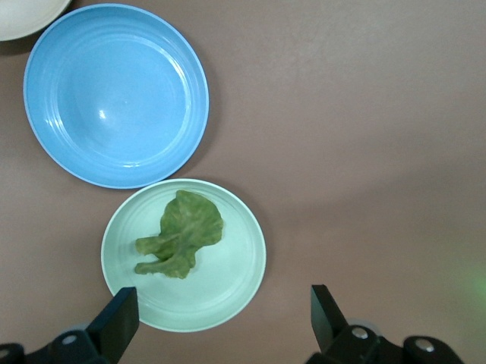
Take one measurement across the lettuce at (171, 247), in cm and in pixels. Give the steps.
Actual size ≈ 11.5 cm
Edge pixels: (150, 273), (210, 201)
Apparent size = sqrt((210 - 150)^2 + (273 - 201)^2) = 94 px
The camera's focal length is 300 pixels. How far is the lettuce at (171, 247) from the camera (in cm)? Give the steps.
Distance = focal length * actual size / apparent size = 300 * 11.5 / 94 = 36.7 cm
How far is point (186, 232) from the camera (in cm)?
33.6
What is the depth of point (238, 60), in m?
0.348
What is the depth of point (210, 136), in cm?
36.1
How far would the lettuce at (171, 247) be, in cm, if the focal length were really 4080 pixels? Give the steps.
Distance = focal length * actual size / apparent size = 4080 * 11.5 / 94 = 499.1 cm
